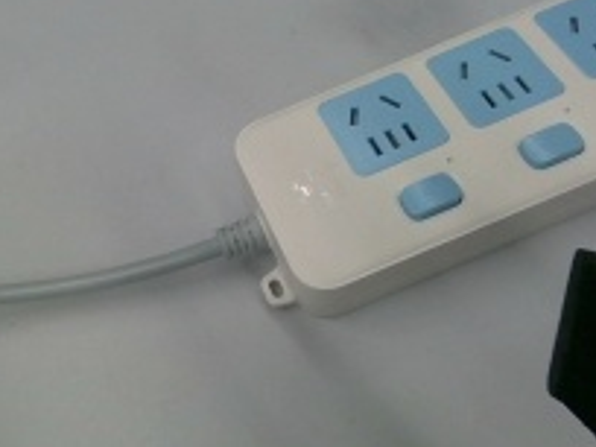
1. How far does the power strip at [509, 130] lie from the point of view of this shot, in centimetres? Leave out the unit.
22.3
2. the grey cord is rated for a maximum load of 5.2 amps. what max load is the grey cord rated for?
the grey cord is rated for a maximum of 5.2 amps.
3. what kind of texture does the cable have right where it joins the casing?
ribbed, with ridges
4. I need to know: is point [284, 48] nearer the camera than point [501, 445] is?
no
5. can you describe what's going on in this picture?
a white power strip with blue socket panels and blue switches lies on a plain pale surface, running off the right side of the view. a grey cord comes out of its end and goes off to the left. something dark and black pokes in at the lower right edge.
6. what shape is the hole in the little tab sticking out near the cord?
oval
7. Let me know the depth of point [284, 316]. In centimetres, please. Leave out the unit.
22.7
